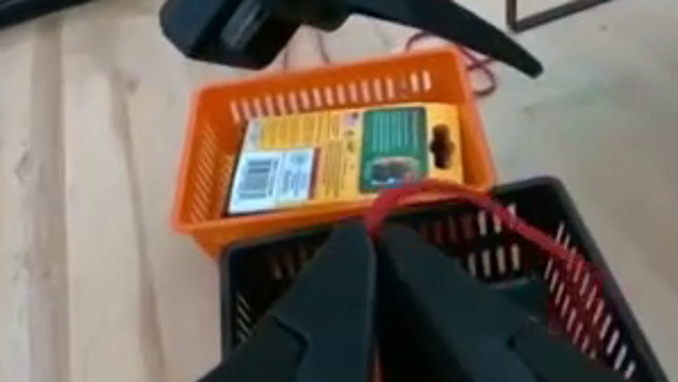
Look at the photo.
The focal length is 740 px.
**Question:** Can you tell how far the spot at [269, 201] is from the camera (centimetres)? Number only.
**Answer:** 36.5

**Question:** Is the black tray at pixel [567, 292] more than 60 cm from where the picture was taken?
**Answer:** No

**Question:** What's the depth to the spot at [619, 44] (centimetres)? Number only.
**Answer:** 48.1

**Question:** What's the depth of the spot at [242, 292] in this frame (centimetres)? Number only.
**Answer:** 32.6

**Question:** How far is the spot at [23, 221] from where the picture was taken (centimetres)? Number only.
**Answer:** 45.3

